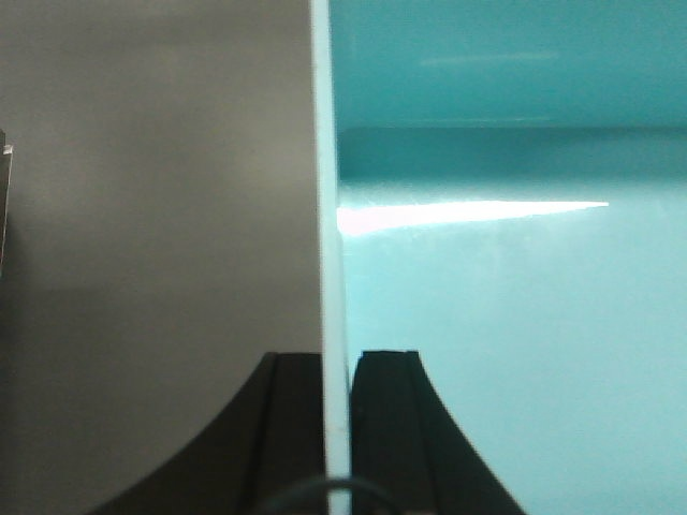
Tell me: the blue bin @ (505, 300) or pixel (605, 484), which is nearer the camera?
Pixel (605, 484).
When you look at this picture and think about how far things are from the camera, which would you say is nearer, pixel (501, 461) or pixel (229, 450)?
Pixel (229, 450).
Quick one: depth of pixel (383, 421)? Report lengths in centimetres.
8.4 cm.
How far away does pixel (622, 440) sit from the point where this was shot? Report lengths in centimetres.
21.8 cm.
